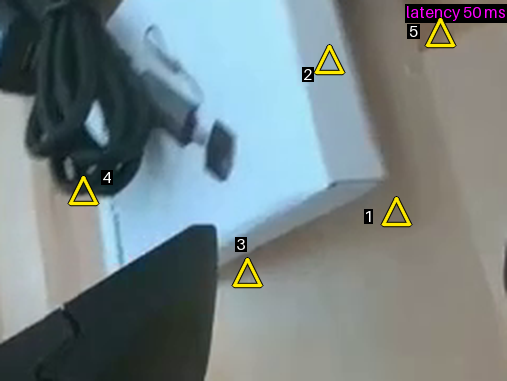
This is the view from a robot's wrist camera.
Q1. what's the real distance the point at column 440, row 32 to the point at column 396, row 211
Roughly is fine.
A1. ~5 centimetres

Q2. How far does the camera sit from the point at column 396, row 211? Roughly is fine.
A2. ~18 centimetres

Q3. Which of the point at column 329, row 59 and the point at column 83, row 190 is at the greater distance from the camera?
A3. the point at column 83, row 190

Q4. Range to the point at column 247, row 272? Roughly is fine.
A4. ~21 centimetres

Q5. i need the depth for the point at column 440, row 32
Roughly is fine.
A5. ~17 centimetres

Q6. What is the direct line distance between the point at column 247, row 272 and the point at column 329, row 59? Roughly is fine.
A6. ~9 centimetres

